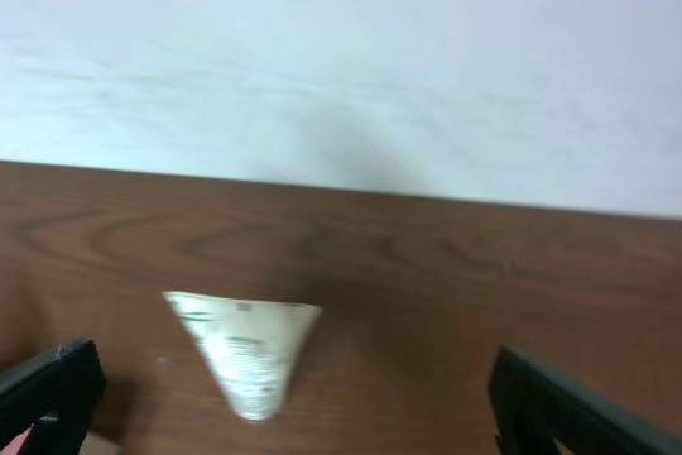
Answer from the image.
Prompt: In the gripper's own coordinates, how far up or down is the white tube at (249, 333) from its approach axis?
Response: 3.0 in down

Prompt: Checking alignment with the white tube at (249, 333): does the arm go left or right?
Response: Left

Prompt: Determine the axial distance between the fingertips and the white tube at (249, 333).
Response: 4.2 in

